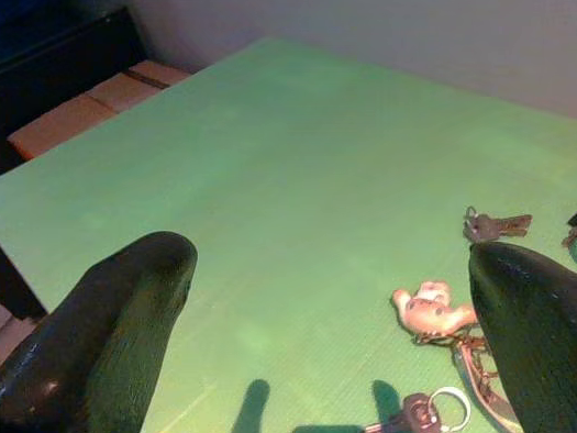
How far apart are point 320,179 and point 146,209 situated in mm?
163

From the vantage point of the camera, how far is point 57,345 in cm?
6.1

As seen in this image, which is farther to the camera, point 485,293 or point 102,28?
point 102,28

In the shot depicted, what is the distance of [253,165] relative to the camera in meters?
0.437

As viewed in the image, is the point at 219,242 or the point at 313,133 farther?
the point at 313,133

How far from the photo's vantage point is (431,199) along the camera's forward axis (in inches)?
14.57

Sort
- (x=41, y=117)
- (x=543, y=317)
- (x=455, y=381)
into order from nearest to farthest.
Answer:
1. (x=543, y=317)
2. (x=455, y=381)
3. (x=41, y=117)

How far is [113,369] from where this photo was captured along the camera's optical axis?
0.218 feet

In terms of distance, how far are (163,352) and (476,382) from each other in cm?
22.4

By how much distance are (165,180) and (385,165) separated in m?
0.213

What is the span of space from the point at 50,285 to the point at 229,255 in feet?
0.485

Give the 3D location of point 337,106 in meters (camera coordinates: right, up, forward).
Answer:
(0.054, 0.121, 0.491)

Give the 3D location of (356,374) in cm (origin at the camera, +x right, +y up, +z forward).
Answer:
(4.2, -9.8, 27.3)

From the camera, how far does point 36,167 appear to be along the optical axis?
488 mm

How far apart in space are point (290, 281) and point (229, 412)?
101 mm

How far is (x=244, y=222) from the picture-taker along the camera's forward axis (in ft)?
1.252

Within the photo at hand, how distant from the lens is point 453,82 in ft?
1.597

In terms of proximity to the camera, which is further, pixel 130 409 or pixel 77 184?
pixel 77 184

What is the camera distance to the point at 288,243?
14.08 inches

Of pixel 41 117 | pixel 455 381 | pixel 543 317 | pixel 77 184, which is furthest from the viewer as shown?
pixel 41 117

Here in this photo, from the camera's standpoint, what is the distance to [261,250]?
35.7cm

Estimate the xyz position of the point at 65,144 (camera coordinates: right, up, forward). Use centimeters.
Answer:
(-25.9, 8.3, 51.5)

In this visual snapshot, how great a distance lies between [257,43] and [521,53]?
35.9 cm
